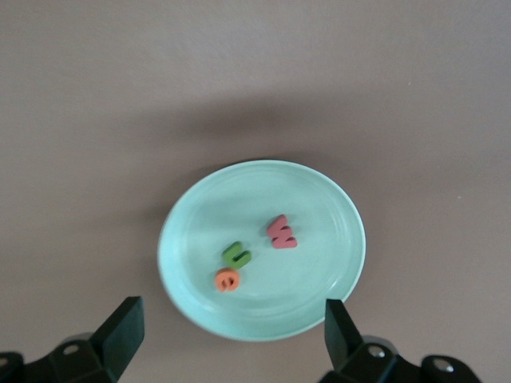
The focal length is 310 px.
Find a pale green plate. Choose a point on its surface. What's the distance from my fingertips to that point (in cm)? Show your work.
Where the fingertips would meet: at (237, 305), depth ≈ 16.4 cm
Pale green plate: at (319, 279), depth ≈ 32.4 cm
Forward = object depth - fingertip depth = 32.4 - 16.4 = 16.0 cm
Right of the fingertips ≈ 7.6 cm
Down from the fingertips ≈ 3.2 cm
Straight-line distance = √(forward² + right² + down²) = √(16.0² + 7.6² + 3.2²) = 18.0 cm
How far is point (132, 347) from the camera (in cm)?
13.7
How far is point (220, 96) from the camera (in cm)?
26.7
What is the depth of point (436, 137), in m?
0.293
